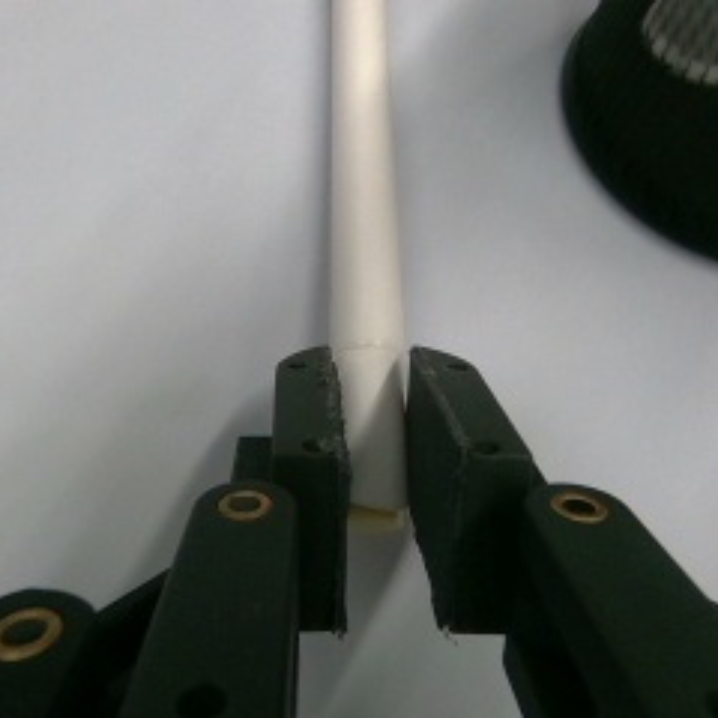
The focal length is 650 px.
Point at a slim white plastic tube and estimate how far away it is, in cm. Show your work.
Pixel: (369, 339)
Endpoints: (330, 263), (399, 263)
Size in pixels = 399 − 330 = 69 px
Physical size ≈ 1.1 cm
Distance from the camera = focal length × physical size ÷ size in pixels = 650 × 1.1 ÷ 69 = 10.4 cm
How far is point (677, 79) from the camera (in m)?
0.141
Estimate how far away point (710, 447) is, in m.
0.122
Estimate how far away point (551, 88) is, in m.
0.151
